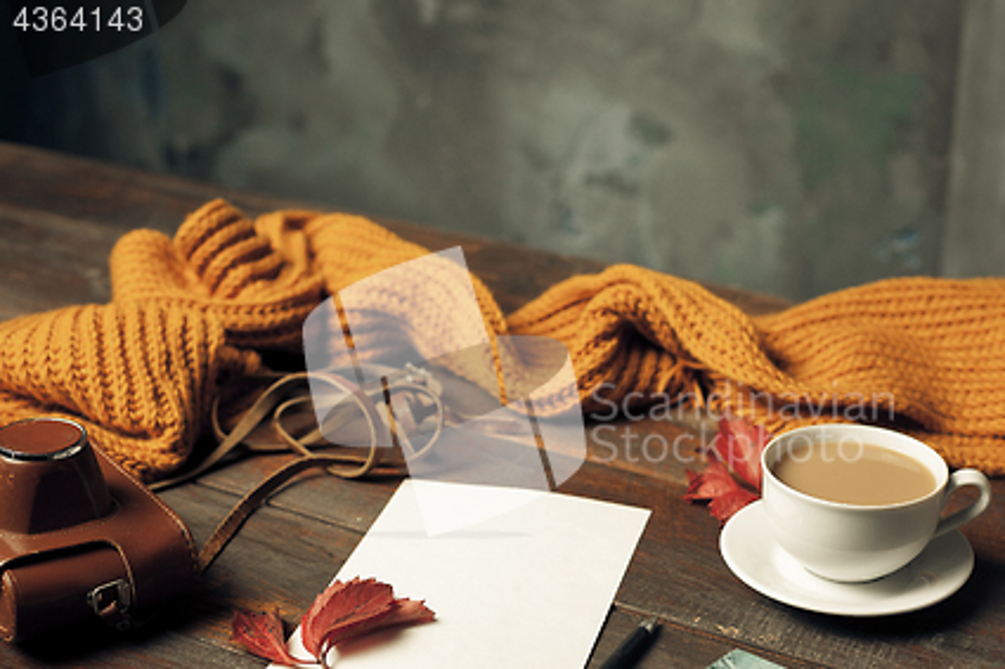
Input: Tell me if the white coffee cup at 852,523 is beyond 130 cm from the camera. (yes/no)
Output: No.
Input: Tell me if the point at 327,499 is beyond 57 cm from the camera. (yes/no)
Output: Yes.
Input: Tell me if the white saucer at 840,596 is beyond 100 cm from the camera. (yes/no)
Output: No.
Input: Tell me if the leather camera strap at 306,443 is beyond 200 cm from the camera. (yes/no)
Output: No.
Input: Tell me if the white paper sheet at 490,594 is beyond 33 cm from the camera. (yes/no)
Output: Yes.
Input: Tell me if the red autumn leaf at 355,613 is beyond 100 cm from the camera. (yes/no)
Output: No.
